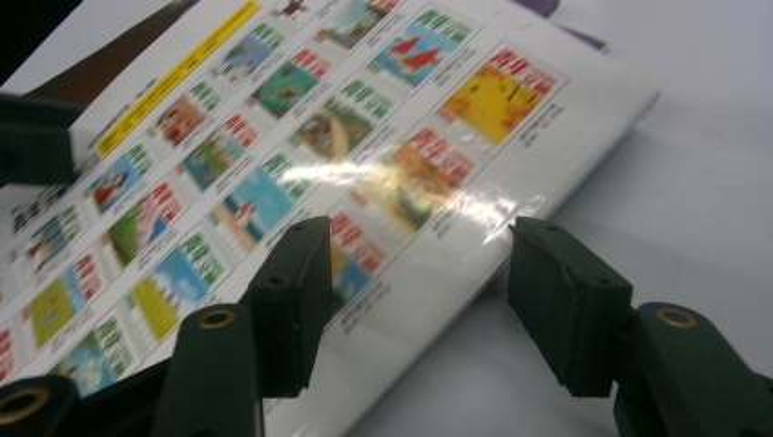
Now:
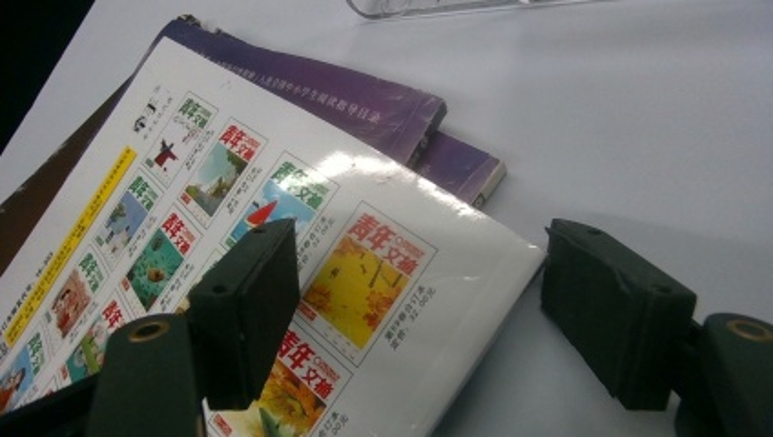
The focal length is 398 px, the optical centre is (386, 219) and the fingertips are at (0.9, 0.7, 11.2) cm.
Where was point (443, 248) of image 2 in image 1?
[575, 78]
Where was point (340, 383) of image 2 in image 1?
[474, 170]
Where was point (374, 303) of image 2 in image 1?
[511, 112]
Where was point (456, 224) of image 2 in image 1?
[588, 62]
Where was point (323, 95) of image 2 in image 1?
out of view
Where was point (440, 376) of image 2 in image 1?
[558, 176]
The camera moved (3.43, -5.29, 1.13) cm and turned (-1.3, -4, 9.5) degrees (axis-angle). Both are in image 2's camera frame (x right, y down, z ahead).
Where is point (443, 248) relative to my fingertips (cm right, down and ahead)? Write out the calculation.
Match in image 1: (575, 78)
Lens distortion: small
Corrected for the turn = (575, 78) rotated by (1.3, 4, -9.5) degrees = (584, 30)
Parallax in y = 30 - 248 = -218 px
Pixels from centre = 30 - 219 = -189 px
Depth = (focal length × move down - pixels from centre × move ahead) / parallax = (398 × (-5.29) - (-189) × 1.13) / (-218) = (-2105.42 - (-213.57)) / (-218) = -1891.85 / (-218) = 8.7 cm
Right of the camera = (x - centre x) × depth / focal length = (443 - 386) × 8.7 / 398 = 1.2 cm
Down from the camera = (y - centre y) × depth / focal length = (248 - 219) × 8.7 / 398 = 0.6 cm
From the fingertips = (right, down, depth) - fingertips = (1.2, 0.6, 8.7) - (0.9, 0.7, 11.2) = (0.3, -0.1, -2.5) cm
Between the fingers? yes
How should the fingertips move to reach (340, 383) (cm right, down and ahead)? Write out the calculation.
Match in image 1: (474, 170)
Lens distortion: small
Corrected for the turn = (474, 170) rotated by (1.3, 4, -9.5) degrees = (494, 143)
Parallax in y = 143 - 383 = -240 px
Pixels from centre = 143 - 219 = -76 px
Depth = (focal length × move down - pixels from centre × move ahead) / parallax = (398 × (-5.29) - (-76) × 1.13) / (-240) = (-2105.42 - (-85.88)) / (-240) = -2019.54 / (-240) = 8.4 cm
Right of the camera = (x - centre x) × depth / focal length = (340 - 386) × 8.4 / 398 = -1.0 cm
Down from the camera = (y - centre y) × depth / focal length = (383 - 219) × 8.4 / 398 = 3.5 cm
From the fingertips = (right, down, depth) - fingertips = (-1.0, 3.5, 8.4) - (0.9, 0.7, 11.2) = (-1.9, 2.8, -2.8) cm
Between the fingers? no
